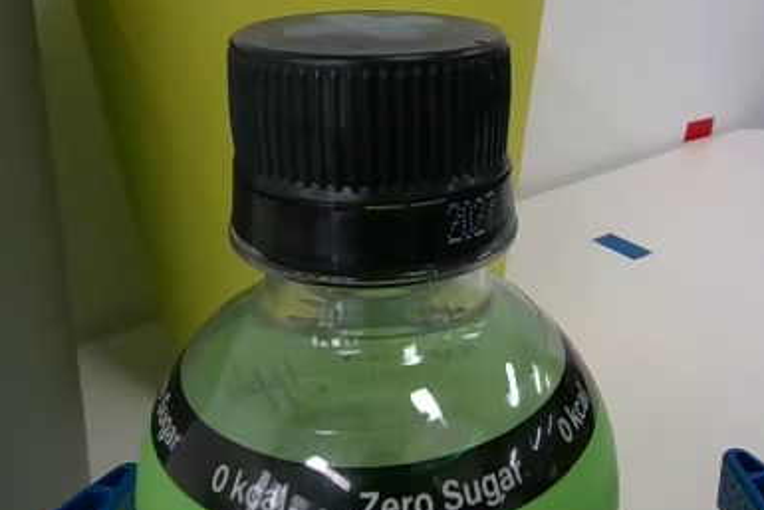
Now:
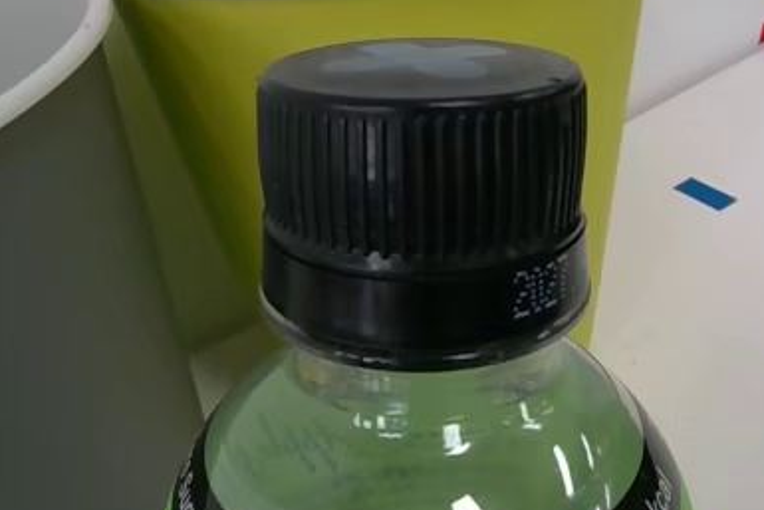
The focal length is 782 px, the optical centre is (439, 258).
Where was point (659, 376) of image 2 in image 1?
hidden
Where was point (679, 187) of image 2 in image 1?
[598, 240]
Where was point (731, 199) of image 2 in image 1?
[647, 251]
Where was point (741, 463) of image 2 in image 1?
[641, 462]
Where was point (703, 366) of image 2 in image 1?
[610, 381]
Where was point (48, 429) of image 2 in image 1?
out of view
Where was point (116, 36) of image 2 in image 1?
out of view
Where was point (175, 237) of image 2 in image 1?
[84, 210]
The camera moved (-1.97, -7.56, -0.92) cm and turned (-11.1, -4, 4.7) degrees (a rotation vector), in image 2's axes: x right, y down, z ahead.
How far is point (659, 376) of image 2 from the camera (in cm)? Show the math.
Same point in image 1: hidden, so can't triangulate
Estimated depth ≈ 38.7 cm
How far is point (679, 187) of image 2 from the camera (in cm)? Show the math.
Same point in image 1: (598, 240)
Lens distortion: small
Corrected for the turn = (598, 240) rotated by (11.1, 4, -4.7) degrees = (652, 68)
Shift in y = 68 − 187 = -119 px
Pixels from centre = 68 − 258 = -190 px
Depth = (focal length × move down − pixels from centre × move ahead) / shift = (782 × (-7.56) − (-190) × (-0.92)) / (-119) = (-5911.92 − 174.8) / (-119) = -6086.72 / (-119) = 51.1 cm
